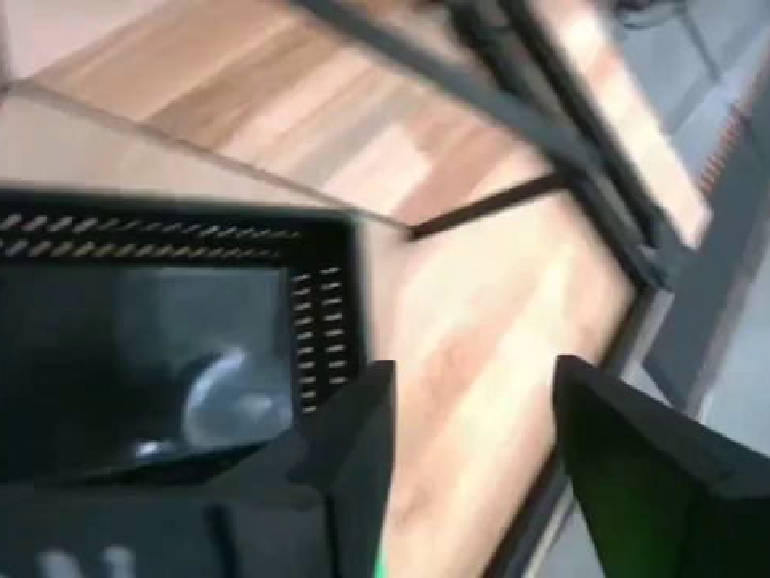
**How far does the TCP still need to travel forward to reach the level of the black basket near (130, 354)? Answer in a sentence.**
In the gripper's forward direction, the gap from the tips to the black basket near (130, 354) measures 137 millimeters.

**Need to know: does aligning with the black basket near (130, 354) require a leftward move of the jaws?**
Yes.

